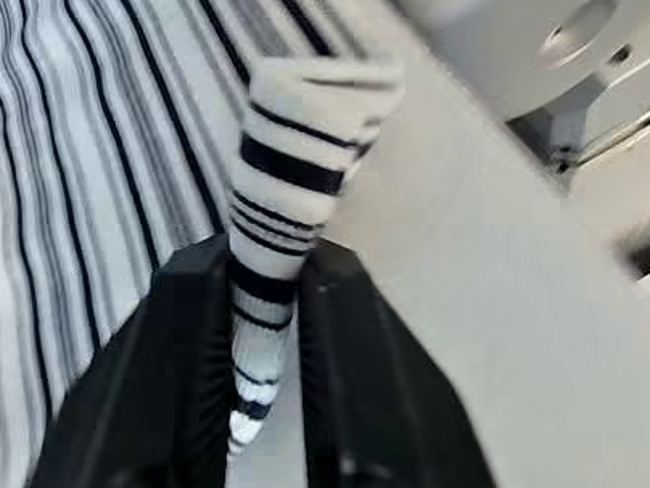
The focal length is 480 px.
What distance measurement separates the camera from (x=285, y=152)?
0.247 feet

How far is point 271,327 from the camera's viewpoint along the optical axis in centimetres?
8.3

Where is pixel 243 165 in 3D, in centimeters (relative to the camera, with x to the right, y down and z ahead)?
(-1.3, -1.3, 7.8)

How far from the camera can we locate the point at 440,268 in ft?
0.336

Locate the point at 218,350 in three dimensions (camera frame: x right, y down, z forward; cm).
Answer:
(-1.5, 1.4, 6.6)

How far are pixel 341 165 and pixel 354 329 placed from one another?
0.027 meters

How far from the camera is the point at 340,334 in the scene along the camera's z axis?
2.60 inches

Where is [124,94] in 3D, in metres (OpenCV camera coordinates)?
(-0.057, -0.043, 0.133)

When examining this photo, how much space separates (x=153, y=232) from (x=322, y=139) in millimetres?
61

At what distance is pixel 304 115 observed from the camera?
0.247 feet

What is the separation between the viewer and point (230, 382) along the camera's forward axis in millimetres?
73

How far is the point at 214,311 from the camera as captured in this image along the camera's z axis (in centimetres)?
6.7

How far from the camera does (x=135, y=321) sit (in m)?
0.067

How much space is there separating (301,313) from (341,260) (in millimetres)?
10

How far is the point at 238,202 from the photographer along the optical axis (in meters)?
0.079
